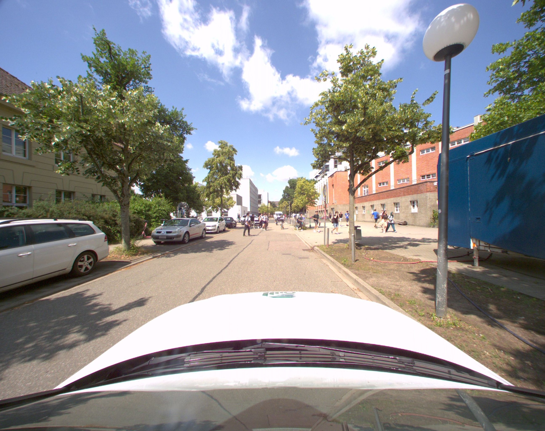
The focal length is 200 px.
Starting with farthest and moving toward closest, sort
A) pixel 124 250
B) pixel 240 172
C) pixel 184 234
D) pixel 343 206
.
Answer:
pixel 343 206
pixel 240 172
pixel 184 234
pixel 124 250

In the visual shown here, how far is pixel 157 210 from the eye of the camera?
52.4 feet

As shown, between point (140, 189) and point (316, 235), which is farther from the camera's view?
point (140, 189)

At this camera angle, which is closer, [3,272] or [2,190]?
[3,272]

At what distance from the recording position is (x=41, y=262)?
425 centimetres

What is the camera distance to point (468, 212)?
4.96 m

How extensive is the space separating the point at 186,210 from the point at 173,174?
6547mm

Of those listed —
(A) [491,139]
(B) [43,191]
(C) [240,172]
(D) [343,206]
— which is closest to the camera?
(A) [491,139]

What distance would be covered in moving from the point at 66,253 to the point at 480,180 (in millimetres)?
9717

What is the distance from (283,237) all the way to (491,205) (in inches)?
446

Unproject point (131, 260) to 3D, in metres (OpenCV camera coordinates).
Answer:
(-5.04, 1.59, 7.11)

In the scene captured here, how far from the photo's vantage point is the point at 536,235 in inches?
144

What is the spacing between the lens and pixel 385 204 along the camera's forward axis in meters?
26.1

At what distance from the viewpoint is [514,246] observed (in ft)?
13.1

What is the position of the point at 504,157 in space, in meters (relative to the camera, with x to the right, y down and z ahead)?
(4.61, -1.13, 4.13)

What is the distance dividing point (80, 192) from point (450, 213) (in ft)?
71.7

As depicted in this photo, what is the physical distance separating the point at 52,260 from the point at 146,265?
2284 mm

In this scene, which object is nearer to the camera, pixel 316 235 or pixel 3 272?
pixel 3 272

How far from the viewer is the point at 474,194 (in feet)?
15.7

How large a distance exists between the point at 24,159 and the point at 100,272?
42.3ft

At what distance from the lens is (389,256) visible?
6.40m

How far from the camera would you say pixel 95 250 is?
5.57 m

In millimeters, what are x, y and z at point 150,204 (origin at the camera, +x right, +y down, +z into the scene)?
(-9791, -721, 15819)
